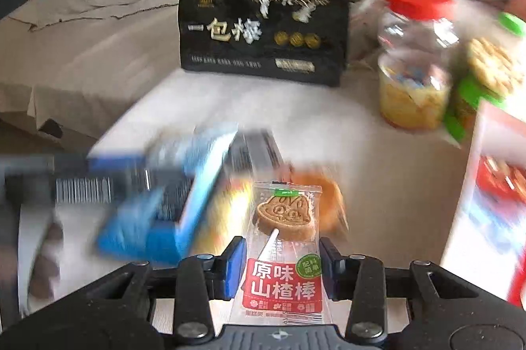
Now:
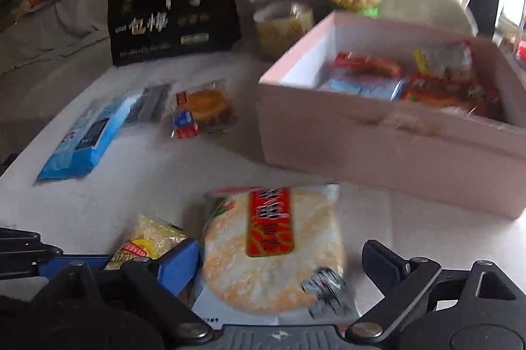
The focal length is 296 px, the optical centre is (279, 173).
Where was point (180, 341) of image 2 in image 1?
on the gripper
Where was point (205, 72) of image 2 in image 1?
[310, 122]
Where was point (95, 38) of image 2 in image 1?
[153, 4]
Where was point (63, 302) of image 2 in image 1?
on the gripper
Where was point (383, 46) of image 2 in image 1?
[519, 154]
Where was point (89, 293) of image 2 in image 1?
on the gripper
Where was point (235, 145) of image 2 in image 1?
hidden
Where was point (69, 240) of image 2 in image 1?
out of view
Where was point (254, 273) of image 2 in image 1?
out of view
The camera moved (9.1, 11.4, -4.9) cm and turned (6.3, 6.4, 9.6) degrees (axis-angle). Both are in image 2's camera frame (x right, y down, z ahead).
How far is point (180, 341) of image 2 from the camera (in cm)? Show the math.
In image 1: it moves with the camera, so can't triangulate
Depth by eye ~ 5.1 cm
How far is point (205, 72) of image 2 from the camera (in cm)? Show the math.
In image 1: (310, 122)
Lens distortion: too large to triangulate
Depth by eye ~ 37.6 cm
